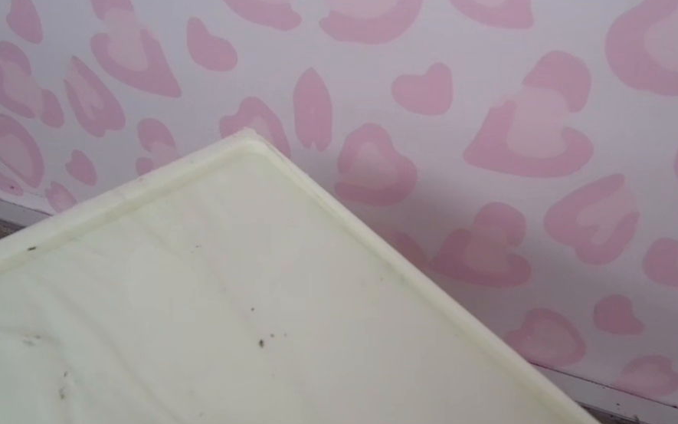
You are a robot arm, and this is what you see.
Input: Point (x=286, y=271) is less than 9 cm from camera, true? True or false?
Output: false
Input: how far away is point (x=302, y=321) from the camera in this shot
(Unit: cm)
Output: 15.7
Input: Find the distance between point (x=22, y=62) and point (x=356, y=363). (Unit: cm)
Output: 40.4
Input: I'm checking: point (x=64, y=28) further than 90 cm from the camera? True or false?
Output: false
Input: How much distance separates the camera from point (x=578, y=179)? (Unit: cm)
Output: 30.8
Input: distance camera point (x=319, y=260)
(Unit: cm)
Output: 17.2
